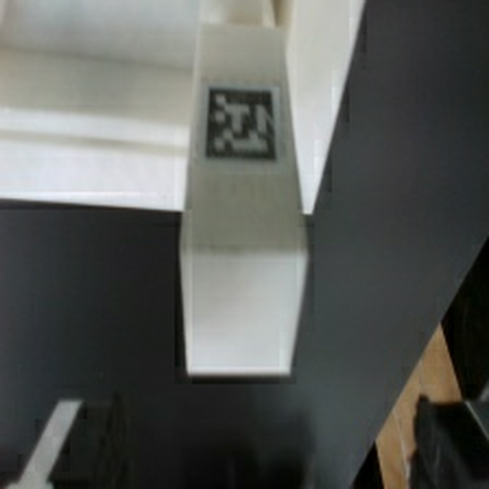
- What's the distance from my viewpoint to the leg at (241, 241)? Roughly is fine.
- 9 centimeters
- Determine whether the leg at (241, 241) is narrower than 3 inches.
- Yes
